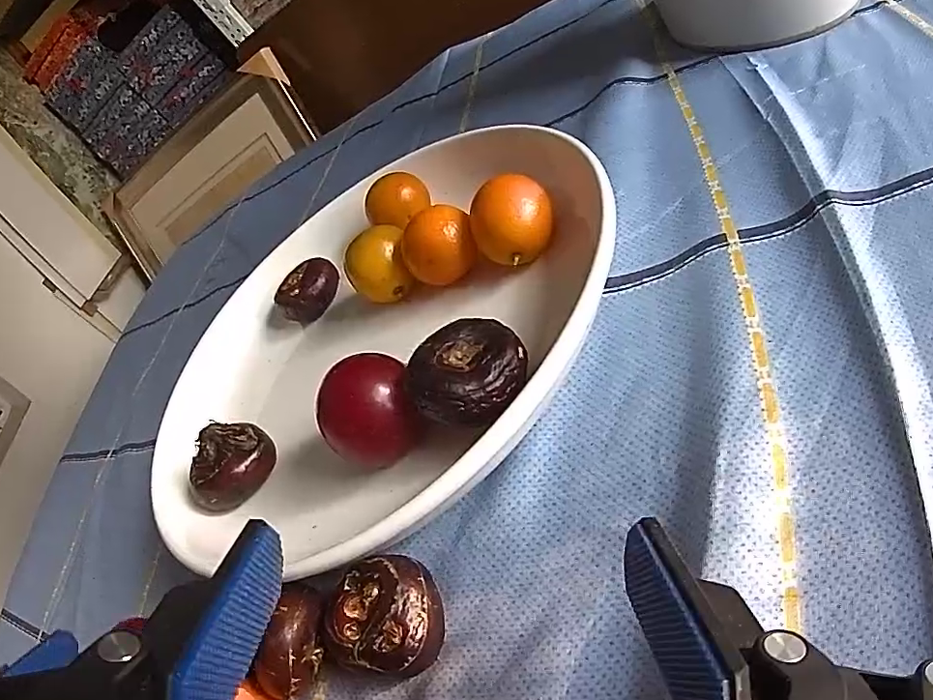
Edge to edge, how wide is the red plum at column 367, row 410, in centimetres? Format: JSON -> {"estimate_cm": 3.5}
